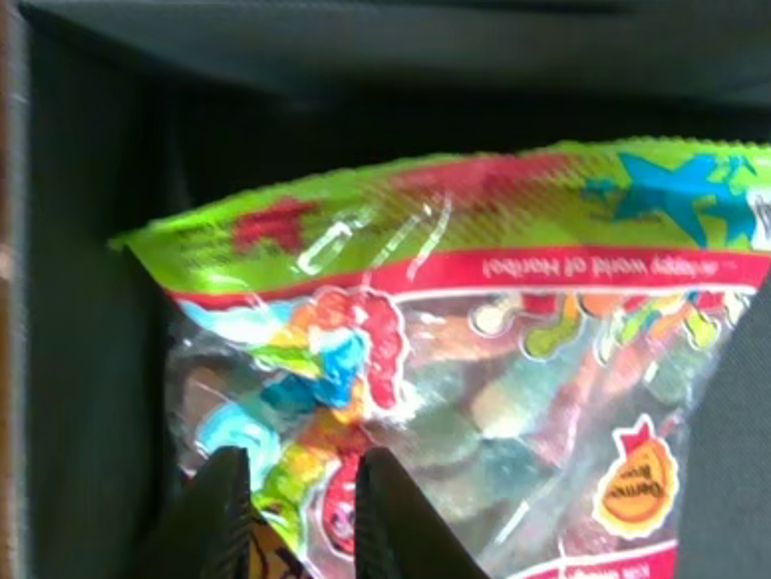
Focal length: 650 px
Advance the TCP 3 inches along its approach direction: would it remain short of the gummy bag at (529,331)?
No
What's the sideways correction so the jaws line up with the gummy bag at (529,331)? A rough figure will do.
Best guess: 2 inches right.
